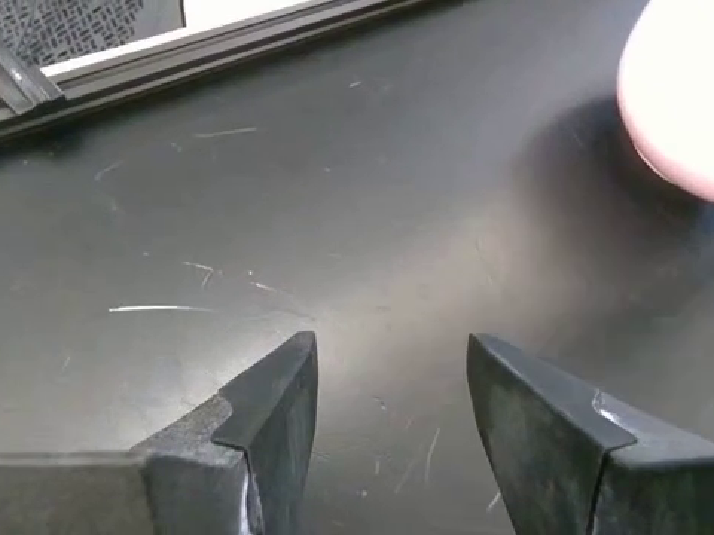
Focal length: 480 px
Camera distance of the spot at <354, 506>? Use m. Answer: The depth is 0.23 m.
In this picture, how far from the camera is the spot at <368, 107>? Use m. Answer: The camera is 0.33 m from the spot at <368, 107>.
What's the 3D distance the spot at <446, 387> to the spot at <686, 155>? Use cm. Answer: About 21 cm.
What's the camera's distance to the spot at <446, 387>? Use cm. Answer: I'd say 26 cm.
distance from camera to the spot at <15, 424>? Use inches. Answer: Approximately 8 in.
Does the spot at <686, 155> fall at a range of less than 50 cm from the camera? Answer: yes
